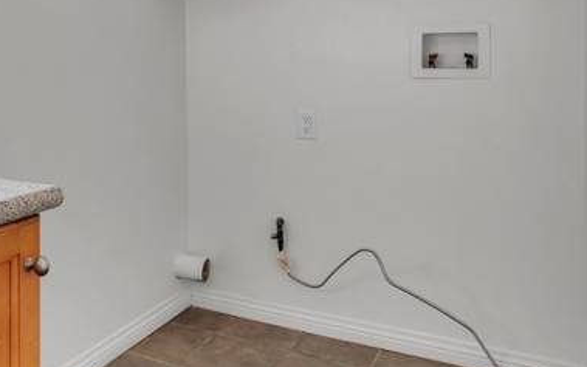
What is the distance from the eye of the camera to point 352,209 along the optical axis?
2618 mm

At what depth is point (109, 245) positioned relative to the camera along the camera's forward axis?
2.30 metres

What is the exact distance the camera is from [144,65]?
2.46m

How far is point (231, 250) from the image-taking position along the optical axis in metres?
2.82

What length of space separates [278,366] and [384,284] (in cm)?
55

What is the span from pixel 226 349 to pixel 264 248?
0.48m

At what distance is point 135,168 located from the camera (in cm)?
245

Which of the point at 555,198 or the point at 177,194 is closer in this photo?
the point at 555,198

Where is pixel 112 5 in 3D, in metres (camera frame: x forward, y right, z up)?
(2.23, -0.68, 0.67)

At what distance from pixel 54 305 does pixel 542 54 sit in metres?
1.88

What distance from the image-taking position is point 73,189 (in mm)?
2084

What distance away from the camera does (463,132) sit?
2434 millimetres

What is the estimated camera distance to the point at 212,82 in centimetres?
275

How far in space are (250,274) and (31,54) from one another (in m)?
1.40

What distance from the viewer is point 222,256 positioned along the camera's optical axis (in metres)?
2.84

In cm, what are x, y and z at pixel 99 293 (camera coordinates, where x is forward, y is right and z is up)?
(226, -72, -41)

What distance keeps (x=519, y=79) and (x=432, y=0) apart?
0.42 m

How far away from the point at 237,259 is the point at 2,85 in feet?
4.55

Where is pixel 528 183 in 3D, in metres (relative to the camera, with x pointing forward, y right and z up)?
(2.38, 0.81, 0.01)
